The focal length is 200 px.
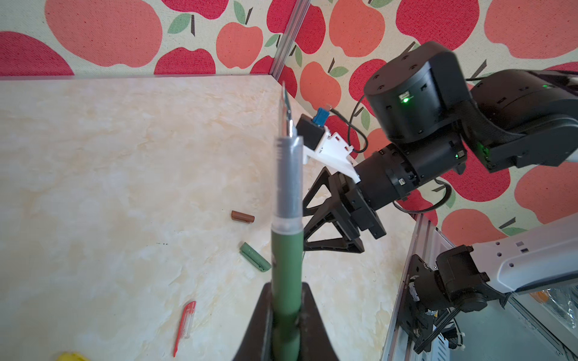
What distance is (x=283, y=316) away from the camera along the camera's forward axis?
7.2 centimetres

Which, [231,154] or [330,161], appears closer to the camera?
[330,161]

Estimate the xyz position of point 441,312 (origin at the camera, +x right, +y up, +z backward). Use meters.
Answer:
(0.313, -0.255, -0.404)

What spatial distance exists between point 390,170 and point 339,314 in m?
0.266

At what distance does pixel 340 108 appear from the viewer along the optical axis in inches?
29.10

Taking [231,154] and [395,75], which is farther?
[231,154]

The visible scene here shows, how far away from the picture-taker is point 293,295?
72 millimetres

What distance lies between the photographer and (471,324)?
1.562 feet

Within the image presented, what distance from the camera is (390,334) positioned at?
14.45 inches

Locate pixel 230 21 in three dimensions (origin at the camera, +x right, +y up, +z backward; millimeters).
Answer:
(-158, 417, -581)

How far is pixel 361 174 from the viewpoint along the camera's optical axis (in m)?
0.228

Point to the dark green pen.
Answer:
(287, 243)

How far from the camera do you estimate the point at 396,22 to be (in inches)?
22.33

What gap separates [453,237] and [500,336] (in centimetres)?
24.3

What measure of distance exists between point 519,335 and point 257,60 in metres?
1.097

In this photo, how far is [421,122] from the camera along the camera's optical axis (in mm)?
171

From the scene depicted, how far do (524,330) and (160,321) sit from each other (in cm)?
90.1

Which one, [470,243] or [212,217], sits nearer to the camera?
[212,217]
